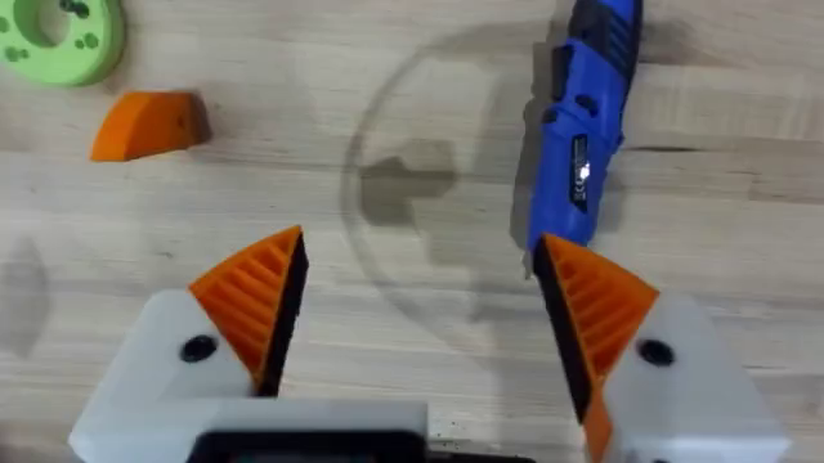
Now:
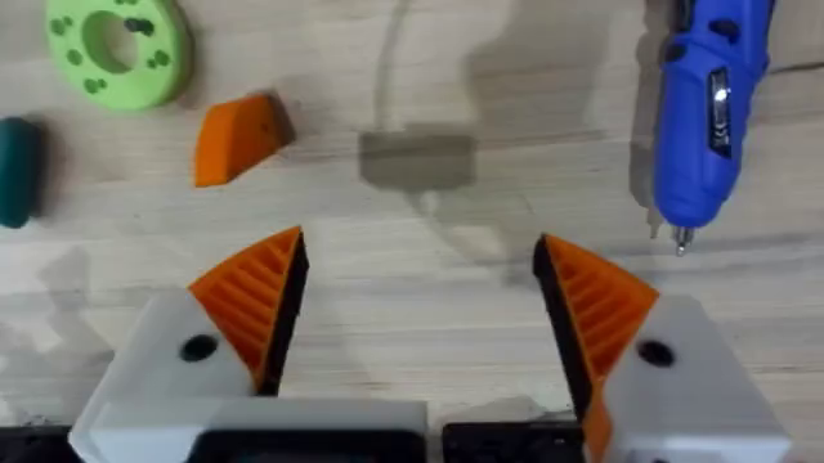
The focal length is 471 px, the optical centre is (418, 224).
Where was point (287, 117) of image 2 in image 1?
[206, 117]
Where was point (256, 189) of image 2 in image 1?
[164, 181]
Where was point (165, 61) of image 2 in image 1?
[93, 44]
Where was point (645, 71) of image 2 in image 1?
[530, 130]
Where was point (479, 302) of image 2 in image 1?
[366, 322]
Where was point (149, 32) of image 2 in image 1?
[84, 15]
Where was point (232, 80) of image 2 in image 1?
[159, 74]
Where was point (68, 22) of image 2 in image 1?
out of view
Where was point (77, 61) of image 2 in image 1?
[4, 28]
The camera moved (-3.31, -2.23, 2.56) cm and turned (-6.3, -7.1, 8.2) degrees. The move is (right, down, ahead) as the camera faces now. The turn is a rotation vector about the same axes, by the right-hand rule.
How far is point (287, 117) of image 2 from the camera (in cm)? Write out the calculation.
Same point in image 1: (206, 117)
Lens distortion: small
Corrected for the turn = (206, 117) rotated by (6.3, 7.1, -8.2) degrees = (252, 95)
Disparity in x = 252 - 287 = -35 px
Pixels from centre = 252 - 418 = -166 px
Depth = (focal length * move right - pixels from centre * move ahead) / disparity = (471 * (-3.31) - (-166) * 2.56) / (-35) = (-1559.01 - (-424.96)) / (-35) = -1134.05 / (-35) = 32.4 cm
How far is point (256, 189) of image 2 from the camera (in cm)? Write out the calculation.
Same point in image 1: (164, 181)
Lens distortion: small
Corrected for the turn = (164, 181) rotated by (6.3, 7.1, -8.2) degrees = (226, 163)
Disparity in x = 226 - 256 = -30 px
Pixels from centre = 226 - 418 = -192 px
Depth = (focal length * move right - pixels from centre * move ahead) / disparity = (471 * (-3.31) - (-192) * 2.56) / (-30) = (-1559.01 - (-491.52)) / (-30) = -1067.49 / (-30) = 35.6 cm
